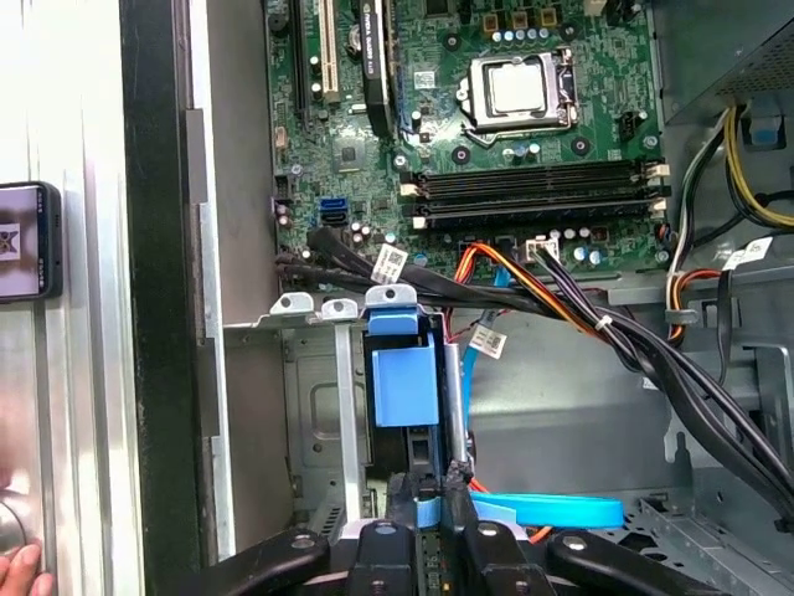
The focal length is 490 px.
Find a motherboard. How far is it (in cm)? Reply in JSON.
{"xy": [442, 124], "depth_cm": 31.0}
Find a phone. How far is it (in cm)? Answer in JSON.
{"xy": [31, 272], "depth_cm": 32.4}
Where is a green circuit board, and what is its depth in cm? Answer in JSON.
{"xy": [335, 158], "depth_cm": 31.2}
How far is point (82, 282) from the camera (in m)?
0.34
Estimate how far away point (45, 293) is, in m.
0.32
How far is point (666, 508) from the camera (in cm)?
30.0
